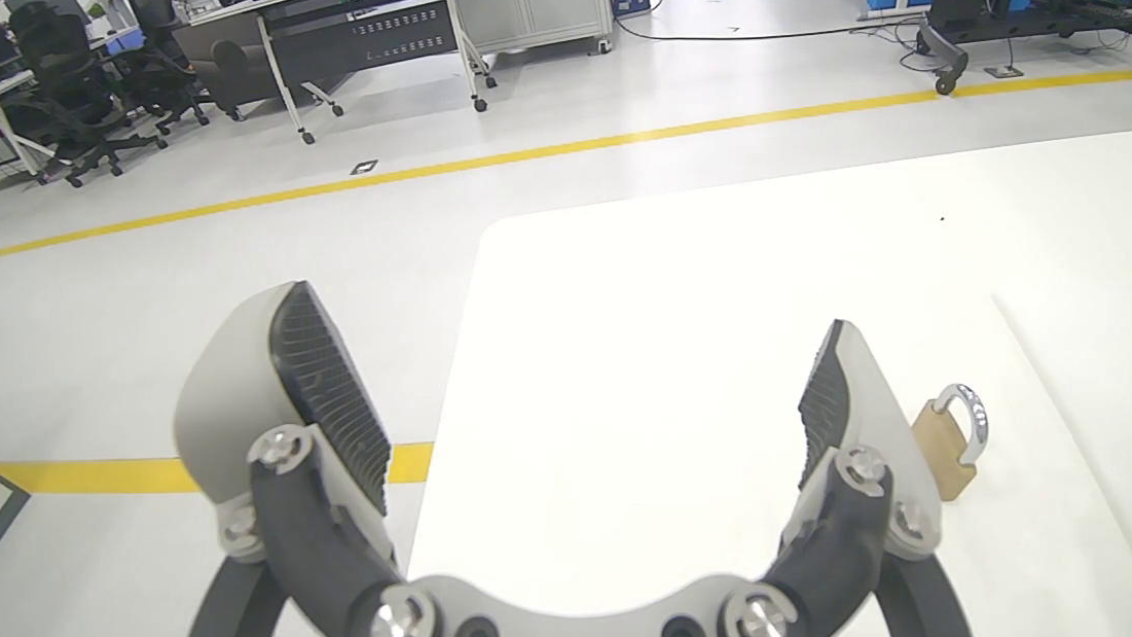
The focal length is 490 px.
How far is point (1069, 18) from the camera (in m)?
1.943
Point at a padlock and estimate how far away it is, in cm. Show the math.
Position in the image: (948, 445)
Edge pixels: (938, 396), (973, 477)
Size in the image = sqrt((973 - 938)**2 + (477 - 396)**2) = 88 px
Actual size ~ 4.5 cm
Depth = focal length * actual size / size in the image = 490 * 4.5 / 88 = 25.1 cm
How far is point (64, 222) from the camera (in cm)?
270.6
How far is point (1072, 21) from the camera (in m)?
1.942
